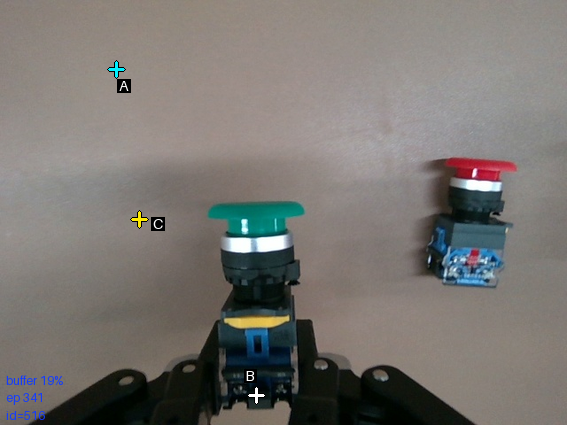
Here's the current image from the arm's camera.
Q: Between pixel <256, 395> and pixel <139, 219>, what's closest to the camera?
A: Pixel <256, 395>
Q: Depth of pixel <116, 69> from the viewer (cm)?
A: About 22.1 centimetres
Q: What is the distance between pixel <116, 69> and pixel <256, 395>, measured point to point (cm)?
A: About 21.2 centimetres
